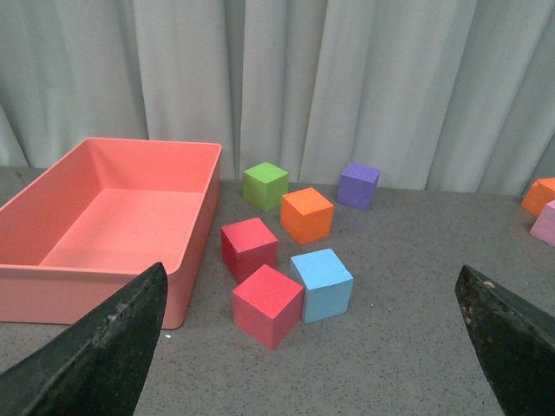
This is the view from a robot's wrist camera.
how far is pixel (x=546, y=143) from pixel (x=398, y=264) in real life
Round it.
My estimate is 43 centimeters.

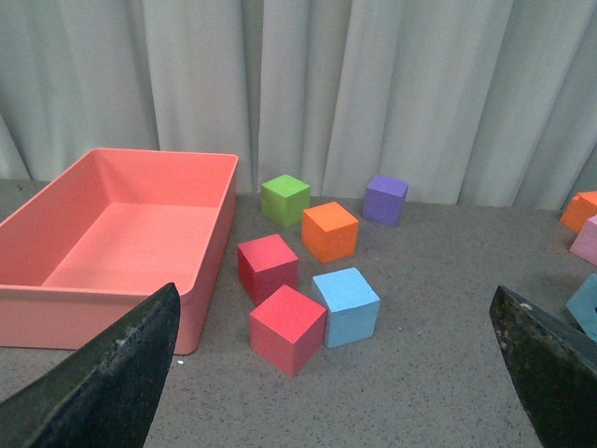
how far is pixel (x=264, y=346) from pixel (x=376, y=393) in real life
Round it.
My estimate is 13 centimeters.

